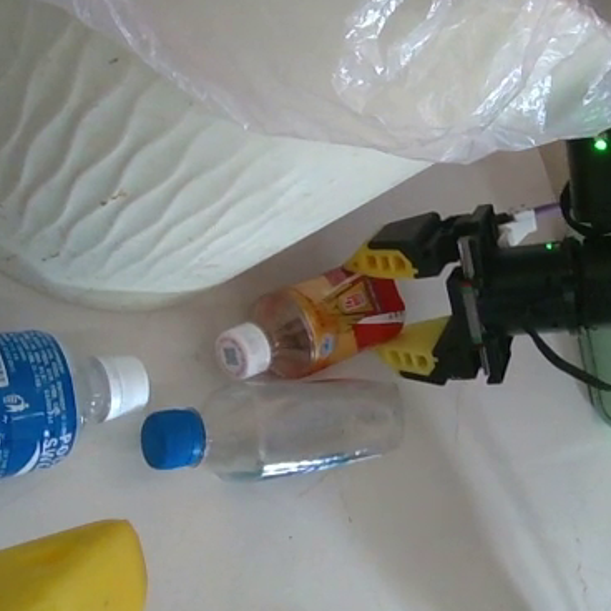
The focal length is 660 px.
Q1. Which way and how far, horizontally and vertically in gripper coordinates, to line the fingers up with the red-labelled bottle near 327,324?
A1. The alignment correction needed for the red-labelled bottle near 327,324 in the tool frame is 3.6 cm to the left and 11.1 cm down.

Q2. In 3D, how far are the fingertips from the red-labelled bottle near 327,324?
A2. The gap from the gripper tips to the red-labelled bottle near 327,324 is around 31.3 cm.

